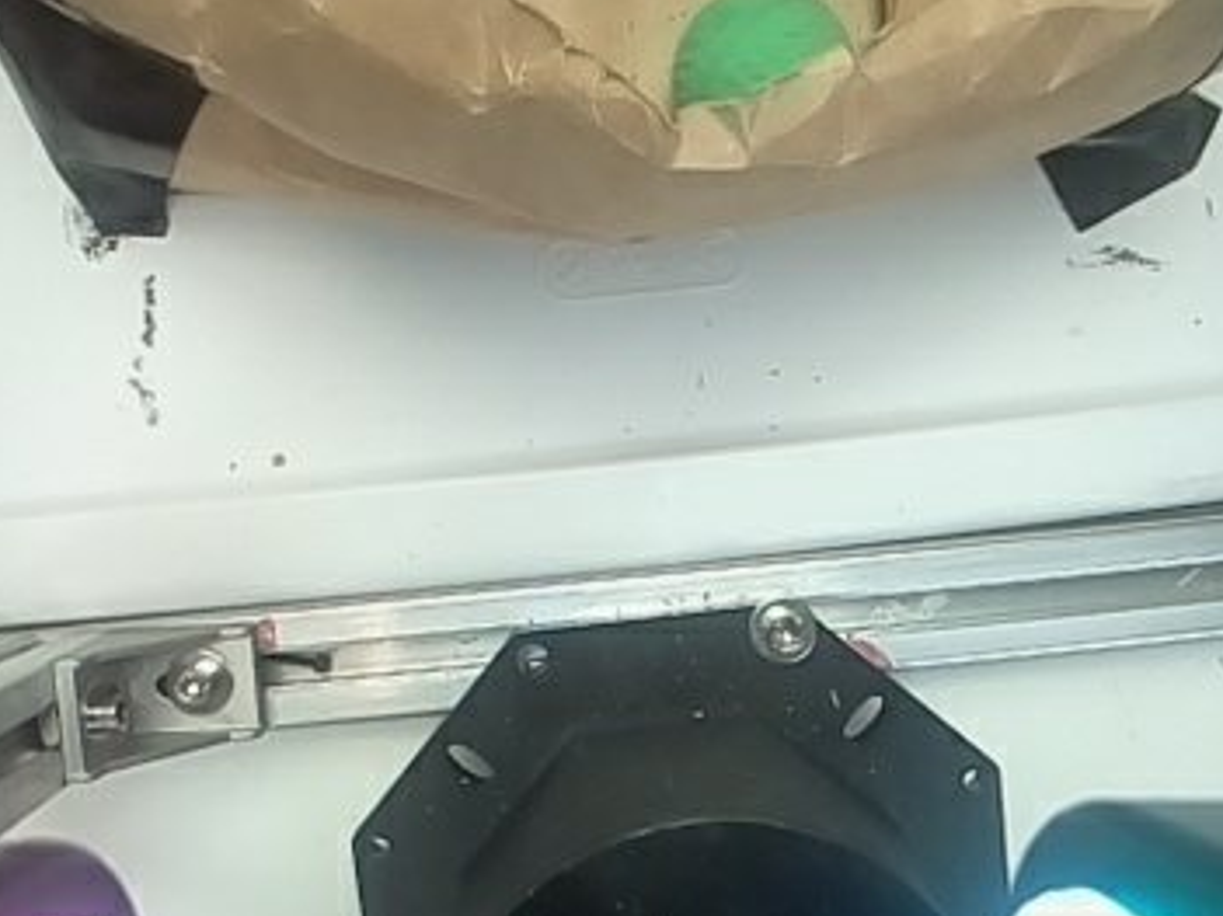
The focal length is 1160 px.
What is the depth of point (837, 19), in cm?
27.5
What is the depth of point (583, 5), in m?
0.275
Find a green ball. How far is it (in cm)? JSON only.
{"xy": [754, 33], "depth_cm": 27.2}
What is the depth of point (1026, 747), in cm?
27.8
